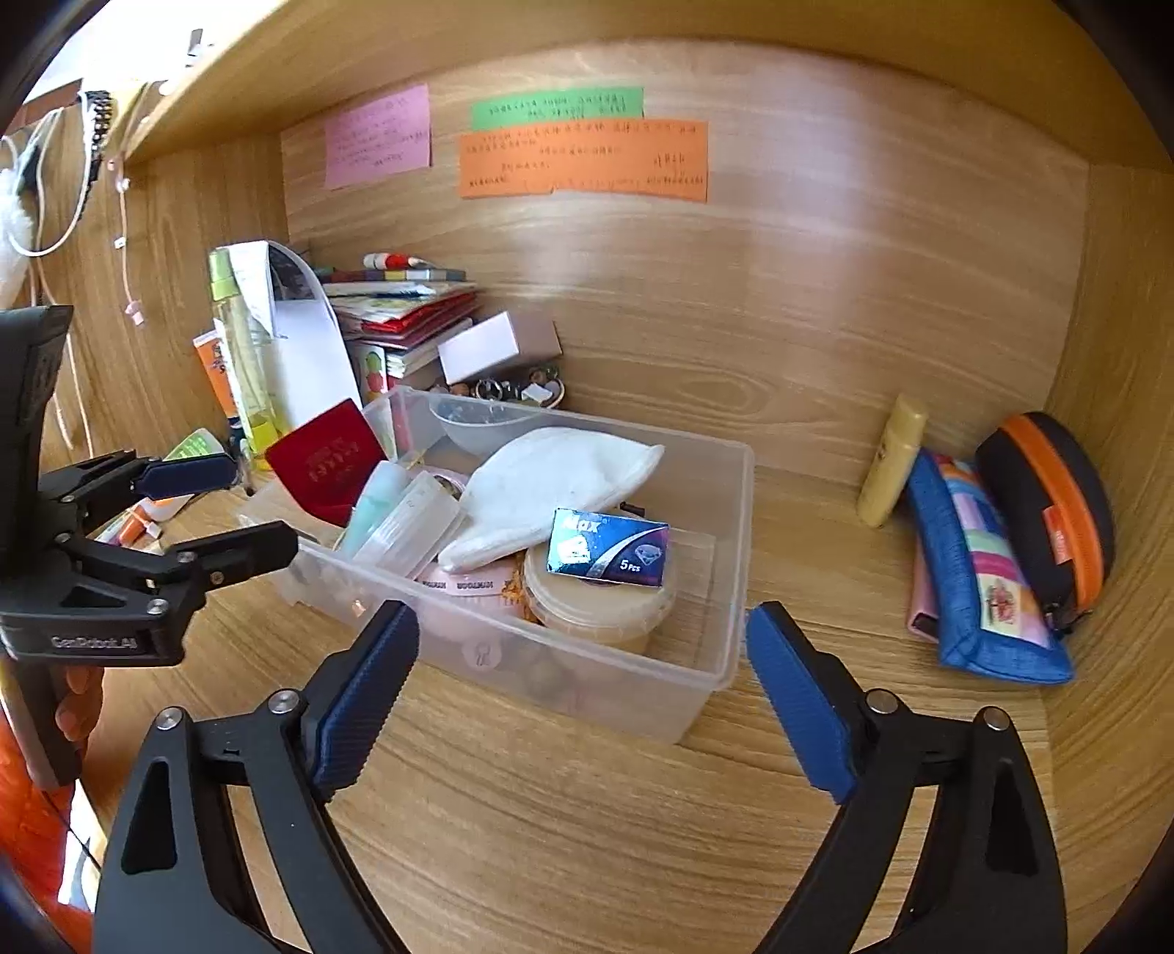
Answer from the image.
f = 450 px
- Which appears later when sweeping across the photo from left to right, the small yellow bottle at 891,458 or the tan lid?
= the small yellow bottle
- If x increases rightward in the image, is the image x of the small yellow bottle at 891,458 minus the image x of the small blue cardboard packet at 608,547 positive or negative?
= positive
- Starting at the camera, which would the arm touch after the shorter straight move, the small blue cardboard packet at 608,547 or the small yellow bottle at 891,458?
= the small blue cardboard packet
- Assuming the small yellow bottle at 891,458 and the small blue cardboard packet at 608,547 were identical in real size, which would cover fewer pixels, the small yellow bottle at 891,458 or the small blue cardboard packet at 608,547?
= the small yellow bottle
